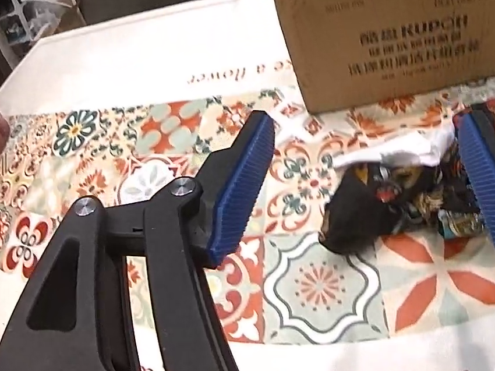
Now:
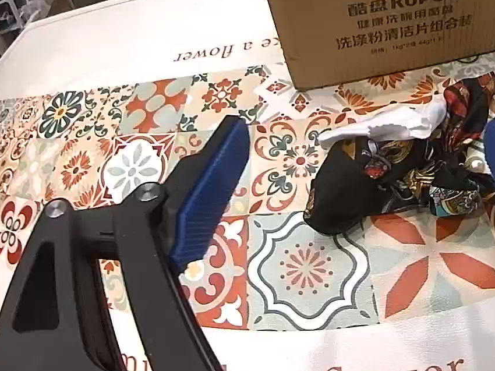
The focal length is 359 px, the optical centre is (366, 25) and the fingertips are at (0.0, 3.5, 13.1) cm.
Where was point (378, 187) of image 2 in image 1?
[389, 209]
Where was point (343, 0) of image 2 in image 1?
[355, 29]
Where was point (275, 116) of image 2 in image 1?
[289, 140]
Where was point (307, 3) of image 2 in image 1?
[320, 32]
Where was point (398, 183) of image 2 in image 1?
[408, 205]
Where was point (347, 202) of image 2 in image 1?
[360, 223]
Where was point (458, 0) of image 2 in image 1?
[466, 27]
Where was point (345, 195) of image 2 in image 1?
[358, 217]
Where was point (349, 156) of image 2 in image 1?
[361, 181]
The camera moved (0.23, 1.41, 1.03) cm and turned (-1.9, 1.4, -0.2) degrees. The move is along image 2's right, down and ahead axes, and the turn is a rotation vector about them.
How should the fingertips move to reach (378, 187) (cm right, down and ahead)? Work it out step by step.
In image 1: (389, 209)
Lens distortion: too large to triangulate
Estimated depth ≈ 23.2 cm
Right of the camera ≈ 0.9 cm
Down from the camera ≈ 11.3 cm
From the fingertips = (right, down, depth) − fingertips = (0.9, 11.3, 23.2) − (0.0, 3.5, 13.1) = (0.9, 7.8, 10.1) cm
Between the fingers? no
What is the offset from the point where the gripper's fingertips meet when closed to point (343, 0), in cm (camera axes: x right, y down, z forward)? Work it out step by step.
In image 1: (355, 29)
Lens distortion: small
Without the rotation = (355, 29) rotated by (1.9, -1.4, 0.2) degrees = (346, 17)
Disparity in y = 17 − 0 = 17 px
Pixels from centre = 17 − 25 = -8 px
Depth = (focal length × move down − pixels from centre × move ahead) / disparity = (359 × 1.41 − (-8) × 1.03) / 17 = (506.19 − (-8.24)) / 17 = 514.43 / 17 = 30.3 cm
Right of the camera = (x − centre x) × depth / focal length = (343 − 366) × 30.3 / 359 = -1.9 cm
Down from the camera = (y − centre y) × depth / focal length = (0 − 25) × 30.3 / 359 = -2.1 cm
From the fingertips = (right, down, depth) − fingertips = (-1.9, -2.1, 30.3) − (0.0, 3.5, 13.1) = (-1.9, -5.6, 17.2) cm
Between the fingers? no
